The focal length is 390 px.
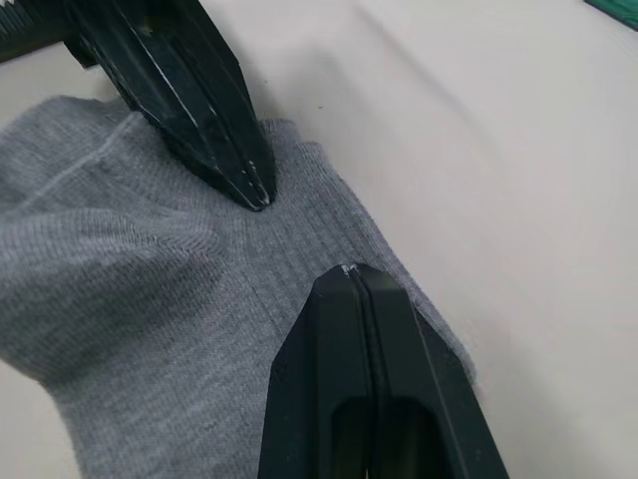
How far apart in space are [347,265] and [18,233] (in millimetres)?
69

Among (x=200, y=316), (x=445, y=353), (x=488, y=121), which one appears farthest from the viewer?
(x=488, y=121)

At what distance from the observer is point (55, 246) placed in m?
0.07

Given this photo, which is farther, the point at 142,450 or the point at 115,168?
the point at 115,168

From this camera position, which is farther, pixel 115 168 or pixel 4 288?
pixel 115 168

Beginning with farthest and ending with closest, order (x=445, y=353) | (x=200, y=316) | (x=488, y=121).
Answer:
(x=488, y=121), (x=200, y=316), (x=445, y=353)

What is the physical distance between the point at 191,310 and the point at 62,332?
26 mm

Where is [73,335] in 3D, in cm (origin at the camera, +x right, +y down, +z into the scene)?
(-4.8, 1.9, 7.6)

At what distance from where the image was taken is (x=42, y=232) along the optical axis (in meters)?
0.07

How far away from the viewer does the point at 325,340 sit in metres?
0.06

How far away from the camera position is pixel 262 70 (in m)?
0.18

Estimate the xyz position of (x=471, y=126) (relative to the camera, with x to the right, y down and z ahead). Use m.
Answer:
(0.061, -0.045, 0.155)

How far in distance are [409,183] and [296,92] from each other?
6.7 centimetres

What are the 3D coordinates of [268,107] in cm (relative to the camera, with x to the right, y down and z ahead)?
(-2.1, -5.4, 16.2)

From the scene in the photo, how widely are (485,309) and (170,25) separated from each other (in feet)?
0.39

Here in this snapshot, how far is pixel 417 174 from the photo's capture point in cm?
14.0

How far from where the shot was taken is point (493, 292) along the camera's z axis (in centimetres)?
11.4

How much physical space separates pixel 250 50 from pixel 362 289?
0.505ft

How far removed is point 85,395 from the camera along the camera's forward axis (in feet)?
0.26

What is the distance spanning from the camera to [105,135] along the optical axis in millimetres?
106

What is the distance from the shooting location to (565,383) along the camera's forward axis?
0.10 m

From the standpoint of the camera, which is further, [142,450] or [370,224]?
[370,224]

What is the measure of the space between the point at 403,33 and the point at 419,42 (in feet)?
0.04
